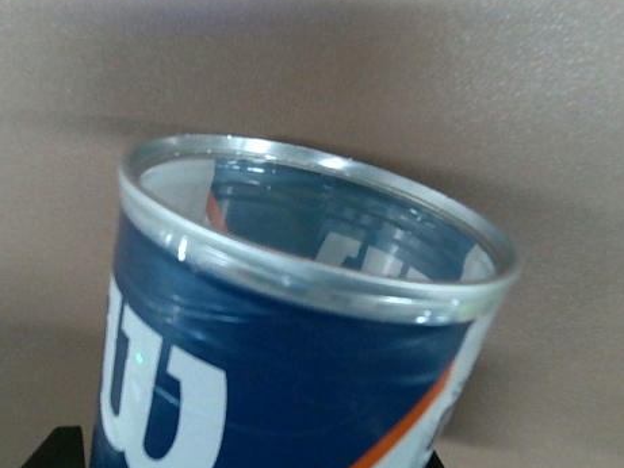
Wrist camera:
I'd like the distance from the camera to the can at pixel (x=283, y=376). 8.8 centimetres
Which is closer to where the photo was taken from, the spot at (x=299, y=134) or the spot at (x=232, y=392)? the spot at (x=232, y=392)
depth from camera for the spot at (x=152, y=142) 13.3 centimetres
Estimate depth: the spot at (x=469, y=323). 10.5 centimetres
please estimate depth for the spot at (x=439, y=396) 10.4 centimetres
